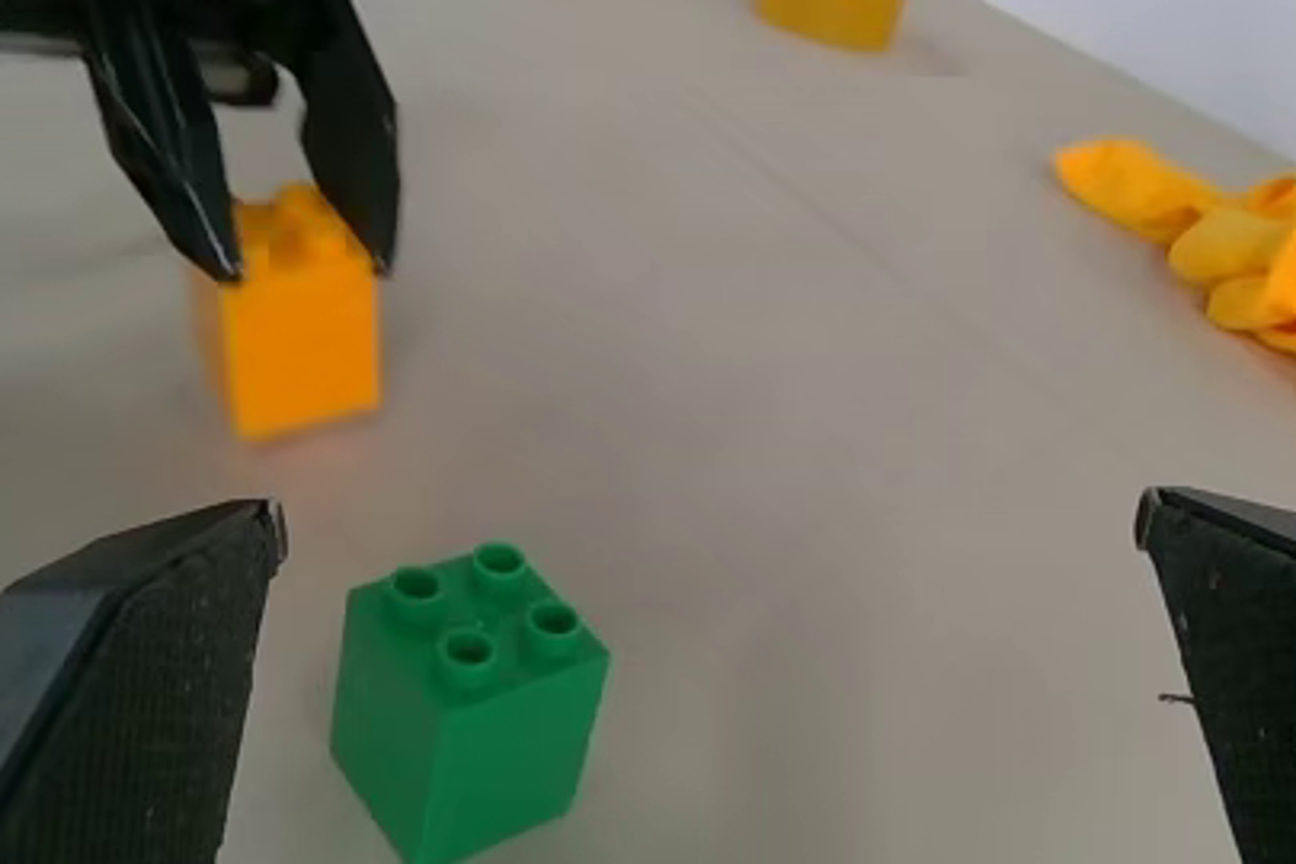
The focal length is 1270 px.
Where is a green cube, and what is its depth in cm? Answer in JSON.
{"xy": [468, 673], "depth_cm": 19.2}
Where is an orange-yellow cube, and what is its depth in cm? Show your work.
Location: (289, 337)
Opposite edges: (257, 203), (319, 421)
Span in pixels = √((319 - 257)² + (421 - 203)²) = 227 px
True span ≈ 5.2 cm
Depth = focal length × true span / span in pixels = 1270 × 5.2 / 227 = 29.1 cm
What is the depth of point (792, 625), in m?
0.278
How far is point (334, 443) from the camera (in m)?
0.294
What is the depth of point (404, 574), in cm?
20.8
